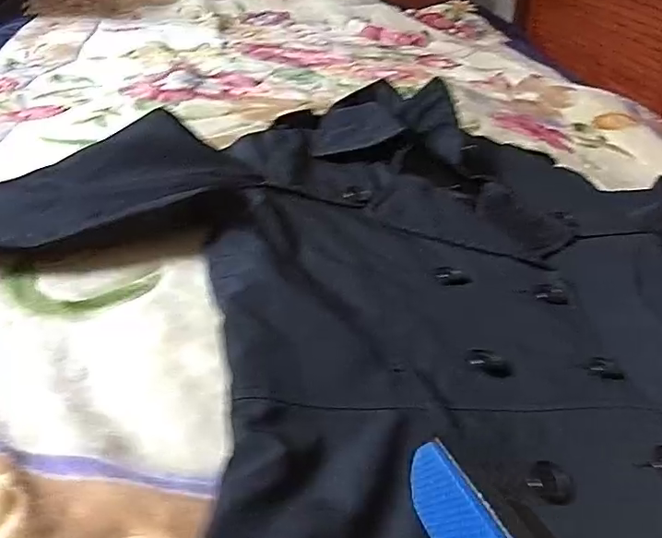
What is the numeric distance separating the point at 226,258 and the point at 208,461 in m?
0.15

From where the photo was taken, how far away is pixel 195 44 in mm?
995

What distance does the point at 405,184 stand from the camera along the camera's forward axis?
1.648ft

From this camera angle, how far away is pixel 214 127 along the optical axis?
607mm

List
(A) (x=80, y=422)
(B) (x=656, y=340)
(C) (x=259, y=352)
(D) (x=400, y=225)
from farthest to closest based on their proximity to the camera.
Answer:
(D) (x=400, y=225) → (B) (x=656, y=340) → (C) (x=259, y=352) → (A) (x=80, y=422)

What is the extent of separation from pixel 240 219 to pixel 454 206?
19.7 cm

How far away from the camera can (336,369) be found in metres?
0.29

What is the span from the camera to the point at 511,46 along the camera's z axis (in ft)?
4.78

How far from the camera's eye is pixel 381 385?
284mm

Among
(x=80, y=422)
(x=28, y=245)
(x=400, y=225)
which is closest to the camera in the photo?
(x=80, y=422)

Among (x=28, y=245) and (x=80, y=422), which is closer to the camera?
(x=80, y=422)

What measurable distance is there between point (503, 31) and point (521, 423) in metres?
1.54

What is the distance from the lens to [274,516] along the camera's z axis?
0.637 ft

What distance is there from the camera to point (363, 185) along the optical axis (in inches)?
19.45

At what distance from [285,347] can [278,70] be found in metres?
0.71

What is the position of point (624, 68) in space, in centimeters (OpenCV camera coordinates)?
(76.2, -47.6, 121.7)

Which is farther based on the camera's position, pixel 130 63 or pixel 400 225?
pixel 130 63

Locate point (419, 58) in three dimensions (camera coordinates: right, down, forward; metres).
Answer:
(0.203, -0.427, 1.119)

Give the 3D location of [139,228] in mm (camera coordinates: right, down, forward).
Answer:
(-132, -29, 377)

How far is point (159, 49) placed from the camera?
909 millimetres

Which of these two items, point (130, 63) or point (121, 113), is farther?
point (130, 63)

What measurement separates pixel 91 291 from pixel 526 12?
170.4cm

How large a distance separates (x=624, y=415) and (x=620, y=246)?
0.25 m
